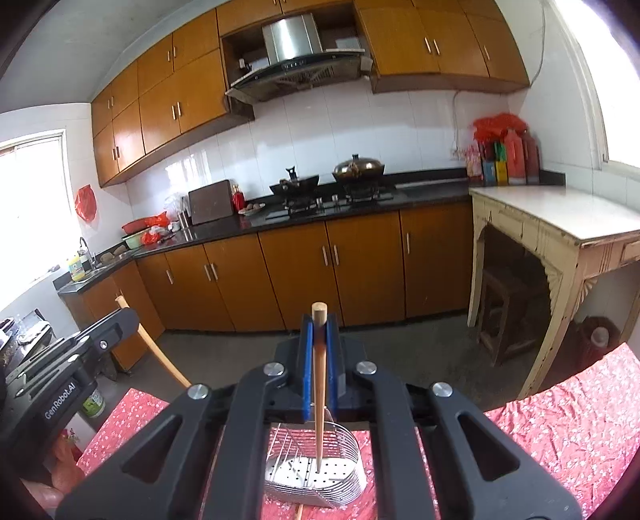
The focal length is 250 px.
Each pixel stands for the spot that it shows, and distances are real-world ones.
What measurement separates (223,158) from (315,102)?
2.629 ft

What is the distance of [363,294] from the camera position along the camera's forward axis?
131.8 centimetres

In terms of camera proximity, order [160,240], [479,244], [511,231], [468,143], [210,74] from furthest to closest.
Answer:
[160,240] → [468,143] → [210,74] → [479,244] → [511,231]

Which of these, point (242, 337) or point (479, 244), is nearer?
point (479, 244)

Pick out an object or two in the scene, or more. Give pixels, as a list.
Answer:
- red cloth (560,420)

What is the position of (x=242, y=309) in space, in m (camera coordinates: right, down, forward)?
(-0.482, 0.300, 1.472)

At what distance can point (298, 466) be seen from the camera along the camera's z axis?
0.806ft

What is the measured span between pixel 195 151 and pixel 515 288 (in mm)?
2233

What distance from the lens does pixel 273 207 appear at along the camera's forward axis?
1600 millimetres

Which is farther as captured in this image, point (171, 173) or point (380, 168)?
point (171, 173)

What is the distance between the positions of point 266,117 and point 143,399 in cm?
174.3

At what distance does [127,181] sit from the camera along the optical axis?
1843 mm

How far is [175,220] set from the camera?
1821 mm

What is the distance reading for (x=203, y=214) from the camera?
1764 mm

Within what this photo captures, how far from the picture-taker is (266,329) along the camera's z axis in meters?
1.515

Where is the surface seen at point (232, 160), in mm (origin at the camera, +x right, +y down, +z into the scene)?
(-650, -754, 1661)

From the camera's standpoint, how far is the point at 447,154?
4.669ft

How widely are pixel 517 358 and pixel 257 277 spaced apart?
1.479 metres
